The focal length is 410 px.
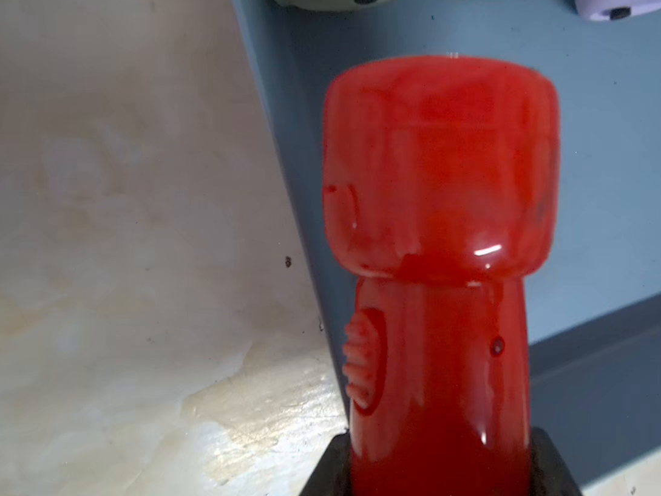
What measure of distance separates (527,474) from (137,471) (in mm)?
118

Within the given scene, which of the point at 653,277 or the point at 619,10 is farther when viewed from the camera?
the point at 653,277

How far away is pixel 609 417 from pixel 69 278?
0.163 m

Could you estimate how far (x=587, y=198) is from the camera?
130mm

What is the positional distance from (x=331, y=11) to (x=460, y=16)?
3.9 centimetres

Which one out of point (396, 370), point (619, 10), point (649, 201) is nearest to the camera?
point (396, 370)

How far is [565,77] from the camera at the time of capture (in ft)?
0.401

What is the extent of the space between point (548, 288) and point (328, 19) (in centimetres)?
11.0

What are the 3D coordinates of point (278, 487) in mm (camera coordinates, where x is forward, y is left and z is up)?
(144, 15, -73)

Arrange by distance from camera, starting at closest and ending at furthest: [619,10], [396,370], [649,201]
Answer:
[396,370], [619,10], [649,201]

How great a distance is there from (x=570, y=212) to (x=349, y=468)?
0.111 meters

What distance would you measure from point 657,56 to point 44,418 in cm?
22.1

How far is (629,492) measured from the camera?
155 millimetres

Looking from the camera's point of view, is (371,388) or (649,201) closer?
(371,388)

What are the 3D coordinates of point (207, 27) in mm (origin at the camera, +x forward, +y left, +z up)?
(121, 32, 57)

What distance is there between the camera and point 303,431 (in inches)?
5.56

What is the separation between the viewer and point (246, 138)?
12.6 centimetres

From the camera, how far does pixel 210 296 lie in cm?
13.2

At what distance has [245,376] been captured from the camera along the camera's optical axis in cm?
13.7

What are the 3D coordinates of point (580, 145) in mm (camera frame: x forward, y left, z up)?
(127, -88, 34)

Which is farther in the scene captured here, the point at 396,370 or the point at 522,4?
the point at 522,4

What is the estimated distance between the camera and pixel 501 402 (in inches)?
2.39

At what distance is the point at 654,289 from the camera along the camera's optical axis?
138 mm
